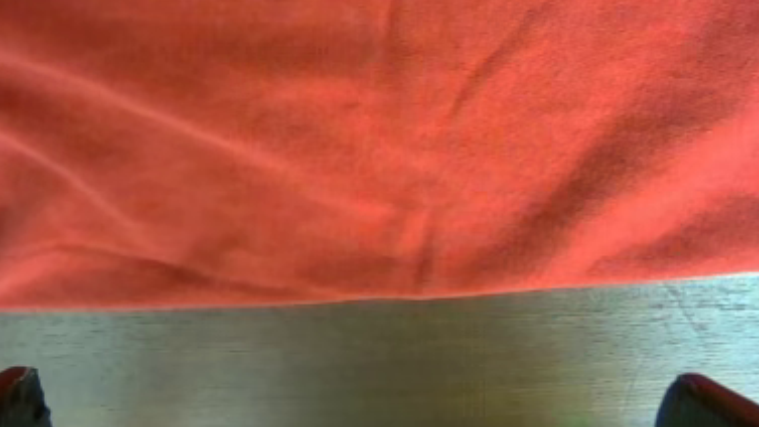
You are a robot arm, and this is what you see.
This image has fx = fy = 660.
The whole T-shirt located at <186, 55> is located 116 millimetres from the end effector's fingertips.
